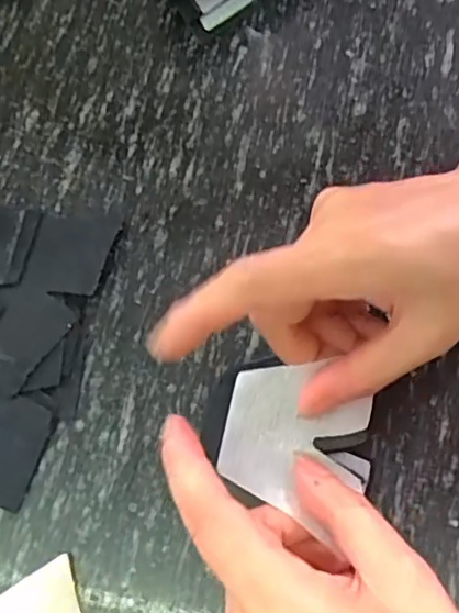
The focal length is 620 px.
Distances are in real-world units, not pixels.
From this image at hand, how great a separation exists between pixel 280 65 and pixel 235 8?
1.82 inches

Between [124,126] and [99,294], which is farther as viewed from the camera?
[124,126]

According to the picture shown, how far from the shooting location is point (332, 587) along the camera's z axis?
175mm

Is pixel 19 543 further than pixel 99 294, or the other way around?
pixel 99 294

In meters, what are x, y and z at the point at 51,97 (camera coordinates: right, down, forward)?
(-0.097, -0.115, 0.354)

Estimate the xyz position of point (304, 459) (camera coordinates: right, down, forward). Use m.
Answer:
(0.029, 0.058, 0.229)

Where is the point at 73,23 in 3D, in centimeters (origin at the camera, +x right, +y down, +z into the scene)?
(-8.9, -16.3, 37.1)

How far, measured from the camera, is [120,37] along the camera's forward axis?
1.192 feet

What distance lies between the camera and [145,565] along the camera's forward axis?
0.857 feet

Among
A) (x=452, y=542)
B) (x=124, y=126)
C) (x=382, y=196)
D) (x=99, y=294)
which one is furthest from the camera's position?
(x=124, y=126)

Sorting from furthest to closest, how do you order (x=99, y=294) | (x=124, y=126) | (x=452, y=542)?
(x=124, y=126) → (x=99, y=294) → (x=452, y=542)

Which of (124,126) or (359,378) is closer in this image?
(359,378)

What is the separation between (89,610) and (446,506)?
0.507 ft

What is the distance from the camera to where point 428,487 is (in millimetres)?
257

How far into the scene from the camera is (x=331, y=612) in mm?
168

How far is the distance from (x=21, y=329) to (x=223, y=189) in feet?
0.391

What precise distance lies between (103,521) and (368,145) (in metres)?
0.223

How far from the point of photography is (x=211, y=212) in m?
0.316

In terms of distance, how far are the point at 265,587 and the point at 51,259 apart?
0.195 m

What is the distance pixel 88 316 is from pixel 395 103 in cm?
19.5

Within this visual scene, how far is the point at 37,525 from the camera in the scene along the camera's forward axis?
0.894 feet

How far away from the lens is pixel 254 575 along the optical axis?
0.174 metres

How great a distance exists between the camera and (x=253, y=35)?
35.2 cm
